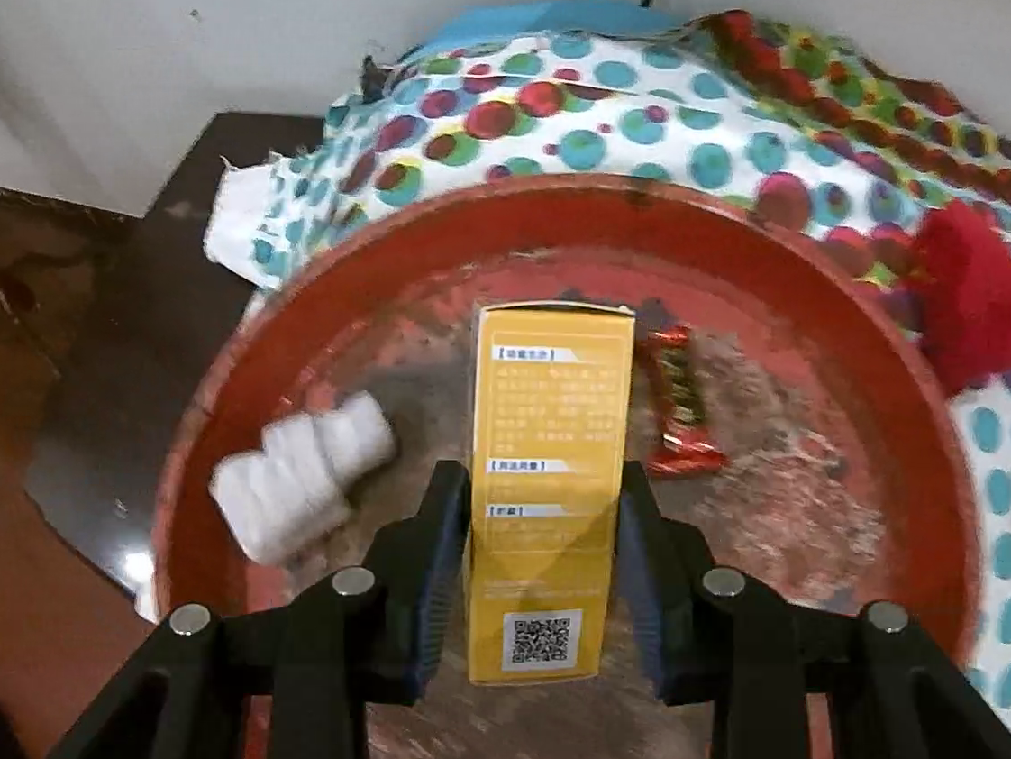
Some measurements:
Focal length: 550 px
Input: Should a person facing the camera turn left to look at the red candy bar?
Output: yes
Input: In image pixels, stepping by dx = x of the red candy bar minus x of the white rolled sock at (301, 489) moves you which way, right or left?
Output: right
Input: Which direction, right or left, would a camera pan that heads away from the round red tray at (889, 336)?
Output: left
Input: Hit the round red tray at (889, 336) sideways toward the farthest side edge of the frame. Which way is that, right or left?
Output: left
